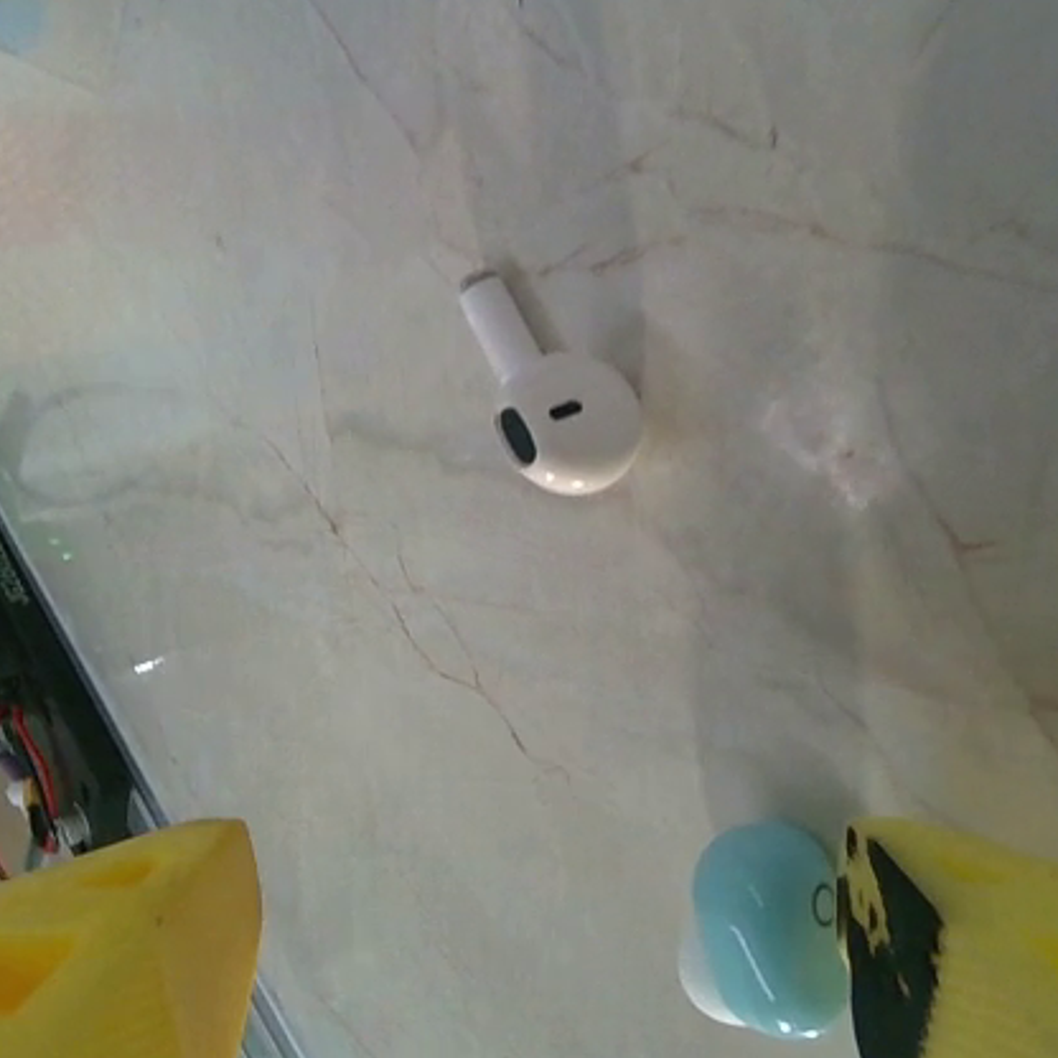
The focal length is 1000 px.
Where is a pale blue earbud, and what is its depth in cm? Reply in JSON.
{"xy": [766, 927], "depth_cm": 10.3}
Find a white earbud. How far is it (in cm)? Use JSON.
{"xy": [555, 403], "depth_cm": 10.4}
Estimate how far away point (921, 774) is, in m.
0.095
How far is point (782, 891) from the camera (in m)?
0.103
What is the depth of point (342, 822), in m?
0.197
